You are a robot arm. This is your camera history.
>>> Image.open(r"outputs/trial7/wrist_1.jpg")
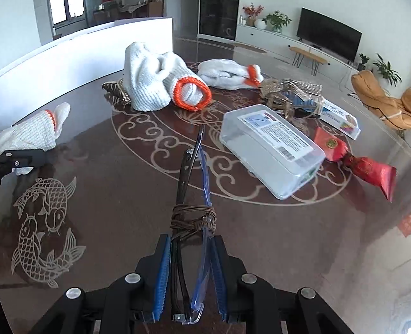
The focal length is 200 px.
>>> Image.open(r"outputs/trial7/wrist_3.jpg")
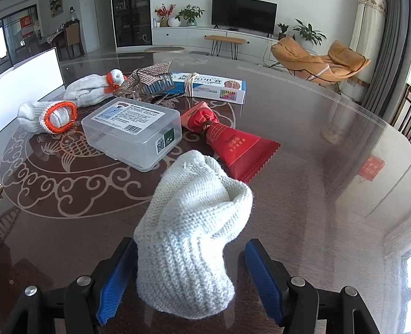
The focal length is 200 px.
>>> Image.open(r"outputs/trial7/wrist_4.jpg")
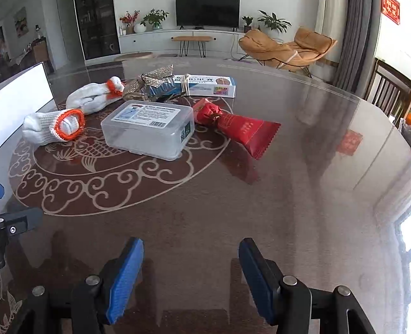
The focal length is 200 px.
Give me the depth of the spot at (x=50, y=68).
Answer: Approx. 120.7 in.
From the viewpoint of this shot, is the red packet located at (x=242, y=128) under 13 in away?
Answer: Yep.
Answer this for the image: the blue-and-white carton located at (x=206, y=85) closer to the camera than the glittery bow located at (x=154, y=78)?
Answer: Nope.
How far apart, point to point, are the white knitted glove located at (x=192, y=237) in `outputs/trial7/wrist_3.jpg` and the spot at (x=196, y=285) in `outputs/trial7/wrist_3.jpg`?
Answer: Approx. 0.8 in.
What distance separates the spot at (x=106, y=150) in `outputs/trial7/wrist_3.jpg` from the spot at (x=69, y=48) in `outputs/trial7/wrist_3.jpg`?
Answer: Approx. 196.3 in.
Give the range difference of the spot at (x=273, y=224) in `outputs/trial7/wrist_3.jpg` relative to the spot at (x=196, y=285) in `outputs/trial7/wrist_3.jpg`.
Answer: Approx. 2.7 in.
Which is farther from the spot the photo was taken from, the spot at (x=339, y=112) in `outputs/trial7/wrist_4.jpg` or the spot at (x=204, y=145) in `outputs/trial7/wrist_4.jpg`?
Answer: The spot at (x=339, y=112) in `outputs/trial7/wrist_4.jpg`.
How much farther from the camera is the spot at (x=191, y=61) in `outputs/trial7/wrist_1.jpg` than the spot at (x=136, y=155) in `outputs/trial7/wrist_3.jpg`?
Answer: 12.2 in.
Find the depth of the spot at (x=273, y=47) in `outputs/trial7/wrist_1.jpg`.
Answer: Approx. 99.9 in.
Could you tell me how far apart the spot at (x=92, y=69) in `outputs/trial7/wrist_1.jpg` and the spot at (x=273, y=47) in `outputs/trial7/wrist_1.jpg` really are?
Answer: Approx. 121.8 in.
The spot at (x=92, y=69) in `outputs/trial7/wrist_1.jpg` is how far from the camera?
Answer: Approx. 12.8 in.
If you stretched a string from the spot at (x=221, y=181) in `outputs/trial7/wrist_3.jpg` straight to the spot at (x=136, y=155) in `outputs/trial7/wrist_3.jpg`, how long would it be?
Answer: Approx. 3.4 in.
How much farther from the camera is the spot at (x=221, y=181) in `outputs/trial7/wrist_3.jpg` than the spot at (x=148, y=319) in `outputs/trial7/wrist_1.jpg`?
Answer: 2.0 in.
